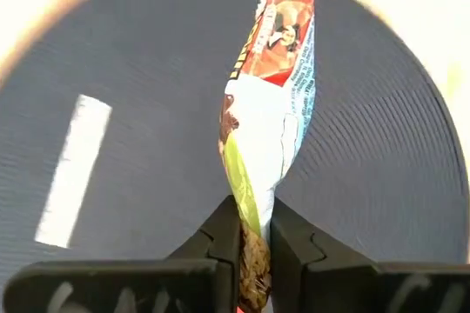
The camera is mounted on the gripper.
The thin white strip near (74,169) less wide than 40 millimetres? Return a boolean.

true

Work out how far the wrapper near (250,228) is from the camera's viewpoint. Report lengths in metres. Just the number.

0.078

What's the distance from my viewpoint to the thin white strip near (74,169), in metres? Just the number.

0.177

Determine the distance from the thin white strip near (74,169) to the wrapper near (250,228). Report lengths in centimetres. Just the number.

14.3

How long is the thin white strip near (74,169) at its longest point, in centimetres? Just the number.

9.5

